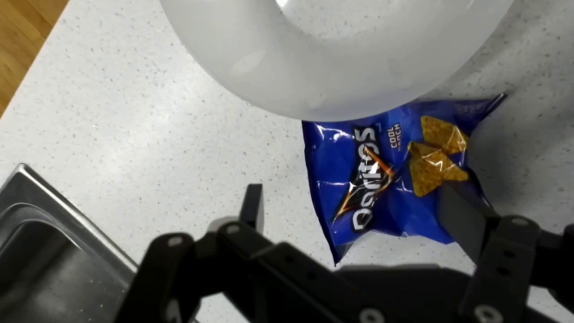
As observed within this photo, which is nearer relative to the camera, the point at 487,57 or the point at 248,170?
the point at 487,57

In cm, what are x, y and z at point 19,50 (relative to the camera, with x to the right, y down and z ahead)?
(-108.2, -42.8, 131.0)

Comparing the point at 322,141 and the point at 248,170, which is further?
the point at 248,170

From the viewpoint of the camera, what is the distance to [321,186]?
0.279 metres

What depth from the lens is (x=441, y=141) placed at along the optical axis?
0.230 metres

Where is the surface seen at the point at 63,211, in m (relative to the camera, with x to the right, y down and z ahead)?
(-0.261, 0.062, 0.377)

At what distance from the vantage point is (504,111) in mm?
253

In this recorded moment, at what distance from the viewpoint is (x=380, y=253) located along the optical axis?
1.036 feet

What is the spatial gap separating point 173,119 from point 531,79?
0.982 ft

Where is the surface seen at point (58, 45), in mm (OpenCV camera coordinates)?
(-220, -107, 311)

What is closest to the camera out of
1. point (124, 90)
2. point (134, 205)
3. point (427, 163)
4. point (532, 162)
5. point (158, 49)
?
point (427, 163)

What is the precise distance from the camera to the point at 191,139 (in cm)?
31.6

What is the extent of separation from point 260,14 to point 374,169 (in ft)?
0.473

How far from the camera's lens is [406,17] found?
0.238 meters

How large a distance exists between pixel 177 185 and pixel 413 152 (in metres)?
0.230

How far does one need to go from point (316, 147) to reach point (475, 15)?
142 millimetres

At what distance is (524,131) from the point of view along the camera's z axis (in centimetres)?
25.5

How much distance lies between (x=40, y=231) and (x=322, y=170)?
439 millimetres

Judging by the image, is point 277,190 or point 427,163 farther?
point 277,190

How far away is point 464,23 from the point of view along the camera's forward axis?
0.172 meters

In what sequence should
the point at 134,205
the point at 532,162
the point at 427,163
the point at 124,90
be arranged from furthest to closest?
the point at 134,205 → the point at 124,90 → the point at 532,162 → the point at 427,163

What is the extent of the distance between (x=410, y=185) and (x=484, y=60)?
0.109 meters

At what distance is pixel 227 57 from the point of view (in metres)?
0.208
